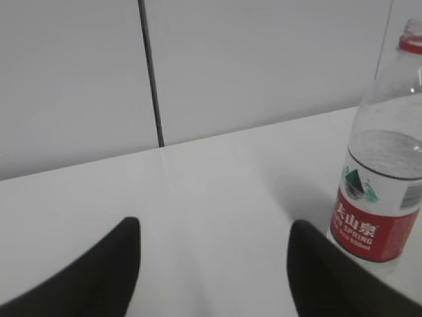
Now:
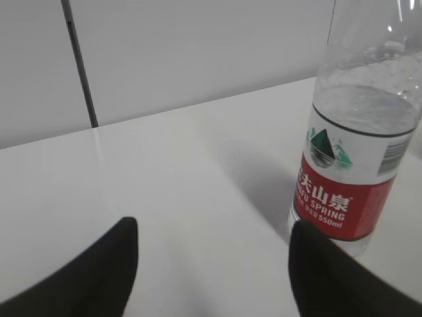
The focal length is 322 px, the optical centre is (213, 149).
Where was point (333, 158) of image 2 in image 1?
[363, 192]
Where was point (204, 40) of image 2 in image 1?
[257, 73]
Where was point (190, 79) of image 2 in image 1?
[243, 106]
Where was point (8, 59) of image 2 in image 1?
[101, 92]
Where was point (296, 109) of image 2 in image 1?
[341, 137]
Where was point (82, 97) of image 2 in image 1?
[153, 121]
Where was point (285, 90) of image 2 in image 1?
[332, 117]
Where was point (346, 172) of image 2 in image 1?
[373, 205]
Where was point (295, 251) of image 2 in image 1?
on the gripper
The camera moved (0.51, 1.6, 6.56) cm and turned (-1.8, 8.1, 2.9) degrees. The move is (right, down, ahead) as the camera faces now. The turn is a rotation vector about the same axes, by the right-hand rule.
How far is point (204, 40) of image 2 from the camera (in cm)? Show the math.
Same point in image 1: (257, 73)
Lens distortion: small
Without the rotation = (257, 73) rotated by (1.8, -8.1, -2.9) degrees = (207, 62)
Disparity in y = 62 - 40 = 22 px
Pixels from centre = 62 - 149 = -87 px
Depth = (focal length * move down - pixels from centre * move ahead) / disparity = (322 * 1.6 - (-87) * 6.56) / 22 = (515.2 - (-570.72)) / 22 = 1085.92 / 22 = 49.4 cm
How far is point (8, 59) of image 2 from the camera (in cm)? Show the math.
Same point in image 1: (101, 92)
Lens distortion: small
Without the rotation = (101, 92) rotated by (1.8, -8.1, -2.9) degrees = (43, 85)
Disparity in x = 43 - 8 = 35 px
Pixels from centre = 43 - 213 = -170 px
Depth = (focal length * move right - pixels from centre * move ahead) / disparity = (322 * 0.51 - (-170) * 6.56) / 35 = (164.22 - (-1115.2)) / 35 = 1279.42 / 35 = 36.6 cm
